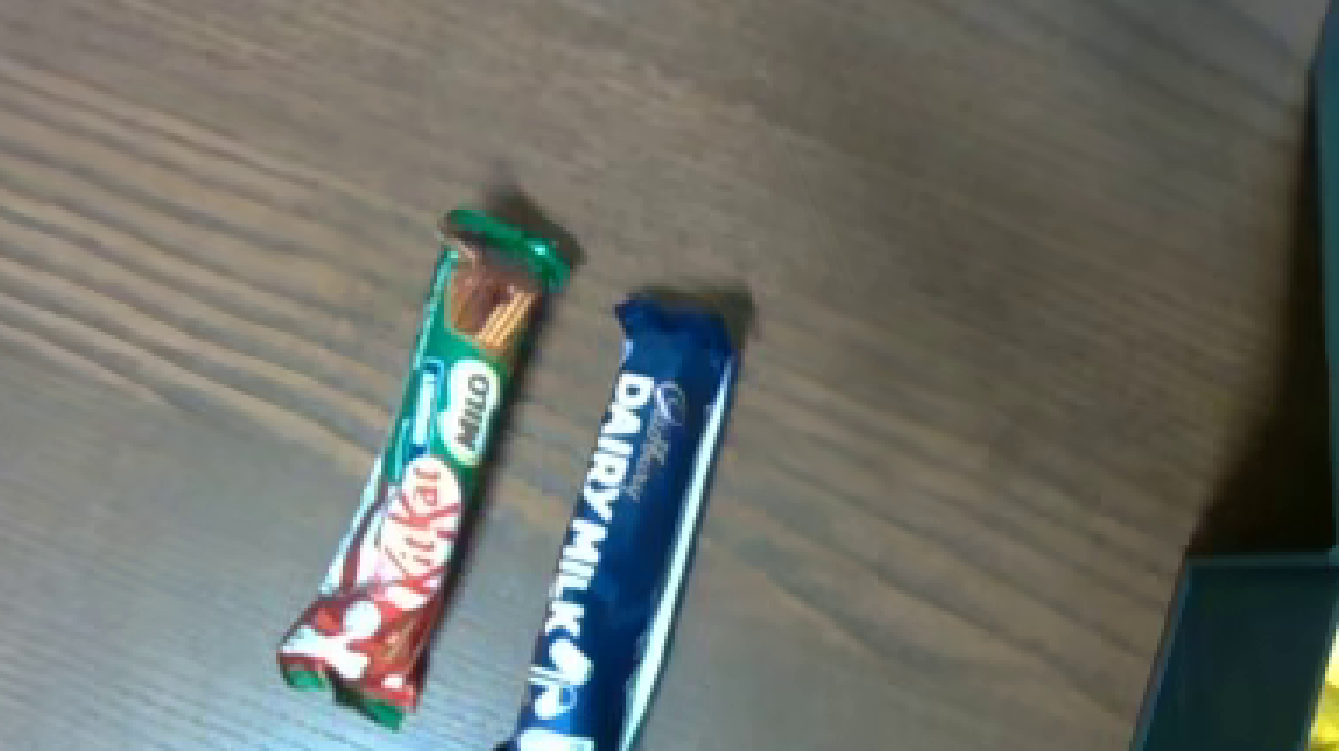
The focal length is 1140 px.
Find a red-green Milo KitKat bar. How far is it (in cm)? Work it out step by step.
Pixel: (351, 651)
Endpoints: (339, 698), (518, 228)
Size in pixels = sqrt((518 - 339)^2 + (698 - 228)^2) = 503 px
True size ≈ 13.7 cm
Depth = focal length * true size / size in pixels = 1140 * 13.7 / 503 = 31.0 cm
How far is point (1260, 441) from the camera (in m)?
0.349
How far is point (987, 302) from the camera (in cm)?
34.5
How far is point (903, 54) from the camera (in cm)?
34.9
